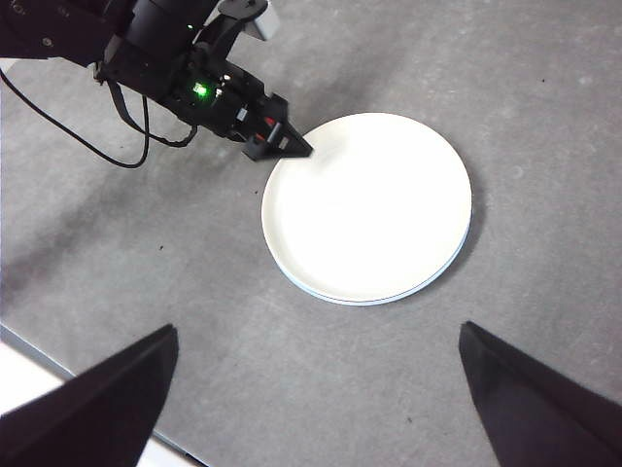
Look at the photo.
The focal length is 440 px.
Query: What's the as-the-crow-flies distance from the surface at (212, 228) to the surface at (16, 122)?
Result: 41.0 centimetres.
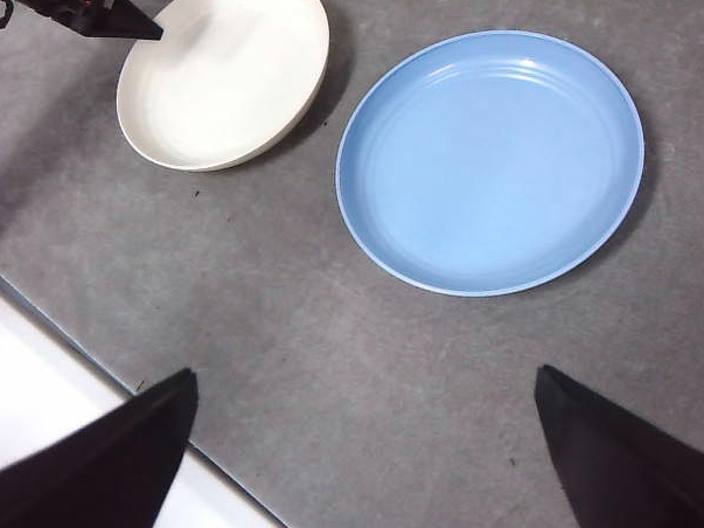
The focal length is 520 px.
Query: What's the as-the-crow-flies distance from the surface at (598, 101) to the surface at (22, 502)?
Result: 37.2 centimetres.
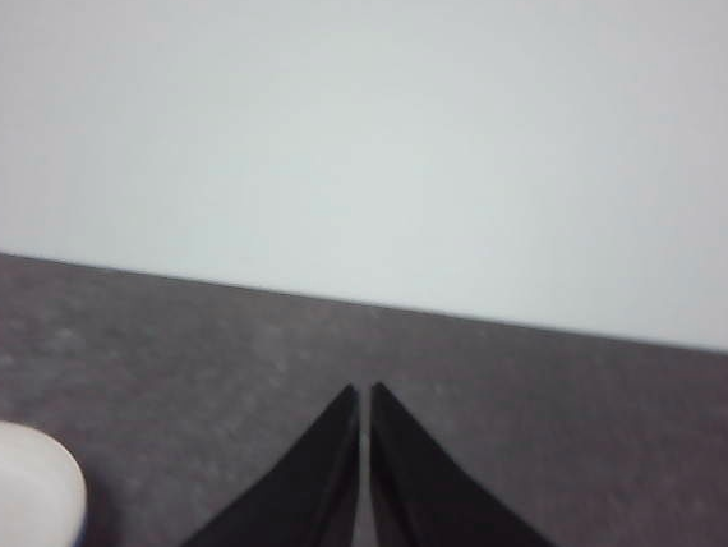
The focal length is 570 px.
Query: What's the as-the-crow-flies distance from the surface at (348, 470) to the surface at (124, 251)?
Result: 79.3 centimetres.
